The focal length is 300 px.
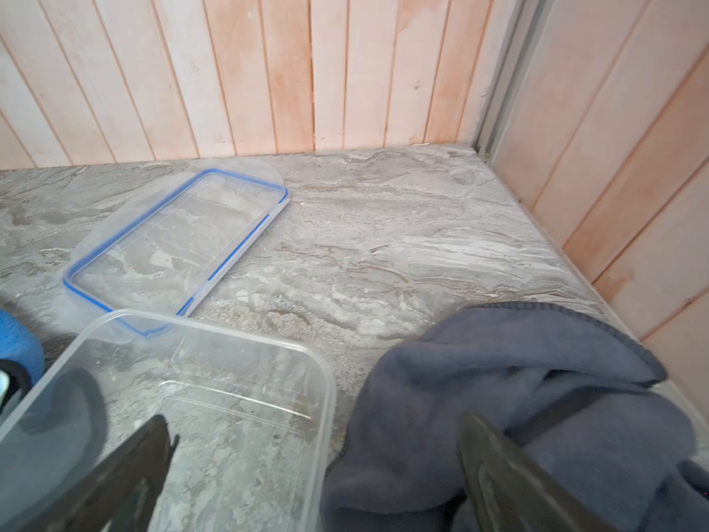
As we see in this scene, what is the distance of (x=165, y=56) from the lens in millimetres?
399

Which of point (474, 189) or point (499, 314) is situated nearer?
point (499, 314)

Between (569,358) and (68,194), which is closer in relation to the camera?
(569,358)

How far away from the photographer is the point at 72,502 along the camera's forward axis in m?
0.056

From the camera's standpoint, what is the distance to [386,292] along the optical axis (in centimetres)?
29.6

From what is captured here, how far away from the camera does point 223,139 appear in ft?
1.581

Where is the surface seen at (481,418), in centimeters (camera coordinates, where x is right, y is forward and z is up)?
(3.5, 9.0, -4.0)

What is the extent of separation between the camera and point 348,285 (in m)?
0.300

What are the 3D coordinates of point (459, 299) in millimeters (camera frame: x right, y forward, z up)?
(96, 295, -29)

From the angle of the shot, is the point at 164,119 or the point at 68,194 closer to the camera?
the point at 68,194

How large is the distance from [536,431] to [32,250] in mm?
513

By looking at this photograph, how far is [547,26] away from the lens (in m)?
0.416

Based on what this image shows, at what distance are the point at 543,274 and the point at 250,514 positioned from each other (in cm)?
31.7

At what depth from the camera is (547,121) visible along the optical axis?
16.78 inches

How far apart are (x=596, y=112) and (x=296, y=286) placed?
0.377m

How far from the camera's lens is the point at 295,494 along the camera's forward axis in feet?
0.606

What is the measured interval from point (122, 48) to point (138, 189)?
7.40 inches
